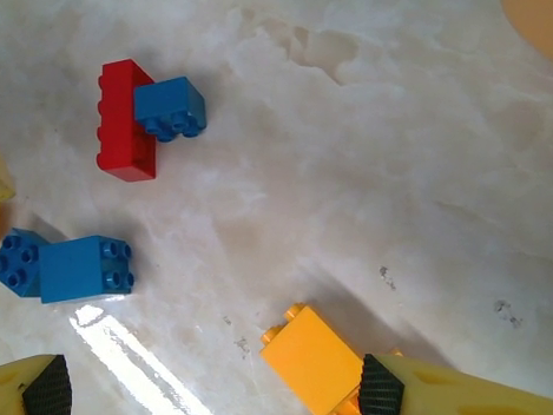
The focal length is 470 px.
- If the hand sits mid-frame, which side of it, right or left, has less room to spare because of the red lego @ column 125, row 157?
- left
- If this photo were printed as a transparency, would the red lego @ column 125, row 157 appear on the right or left when viewed face-up?
- left
- Would a robot that believes the small blue four-stud lego @ column 15, row 265 is further right than the blue brick @ column 170, row 109 in this view be mistaken?
- yes
- If this photo were flipped top-to-bottom, would the blue brick @ column 170, row 109 appear to the right or left of the small blue four-stud lego @ column 15, row 265?
- right
- If the image is revealed gradually from the bottom up, which of the small blue four-stud lego @ column 15, row 265 or the blue brick @ column 170, row 109 appears last?
- the blue brick
